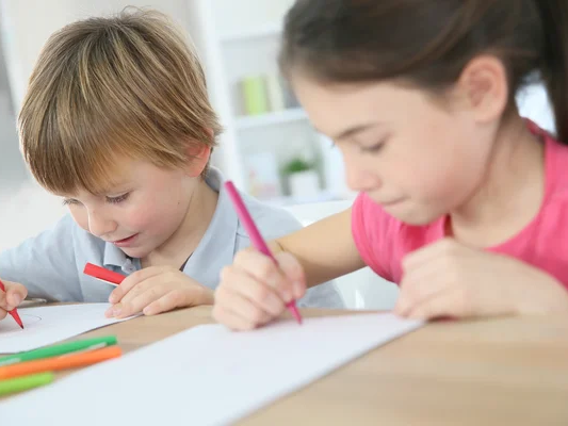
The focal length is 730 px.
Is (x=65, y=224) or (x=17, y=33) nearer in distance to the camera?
(x=65, y=224)

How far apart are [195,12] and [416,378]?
2.97 m

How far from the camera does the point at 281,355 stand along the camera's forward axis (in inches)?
22.3

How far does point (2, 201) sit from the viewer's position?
290 centimetres

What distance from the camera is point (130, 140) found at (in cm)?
109

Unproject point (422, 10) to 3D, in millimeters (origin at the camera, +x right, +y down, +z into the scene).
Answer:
(120, -176, 628)

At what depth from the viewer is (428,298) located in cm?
59

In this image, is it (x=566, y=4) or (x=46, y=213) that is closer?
(x=566, y=4)

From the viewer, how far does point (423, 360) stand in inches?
19.6

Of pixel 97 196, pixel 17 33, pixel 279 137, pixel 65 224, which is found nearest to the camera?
pixel 97 196

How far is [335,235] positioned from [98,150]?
38 centimetres

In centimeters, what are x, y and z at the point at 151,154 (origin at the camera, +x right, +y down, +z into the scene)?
(-20, -9, 111)

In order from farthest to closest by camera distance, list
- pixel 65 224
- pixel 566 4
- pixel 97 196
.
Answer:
pixel 65 224
pixel 97 196
pixel 566 4

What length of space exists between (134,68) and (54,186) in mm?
224

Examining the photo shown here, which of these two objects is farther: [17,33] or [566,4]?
[17,33]

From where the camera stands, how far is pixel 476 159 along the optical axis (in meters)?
0.69

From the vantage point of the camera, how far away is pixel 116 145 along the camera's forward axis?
1.08 metres

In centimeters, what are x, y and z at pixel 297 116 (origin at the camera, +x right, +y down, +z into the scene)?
(7, -47, 357)

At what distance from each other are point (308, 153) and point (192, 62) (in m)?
2.43

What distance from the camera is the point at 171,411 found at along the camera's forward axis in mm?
481

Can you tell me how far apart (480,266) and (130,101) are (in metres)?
0.70

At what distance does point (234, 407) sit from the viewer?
468 millimetres

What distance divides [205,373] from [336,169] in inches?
118
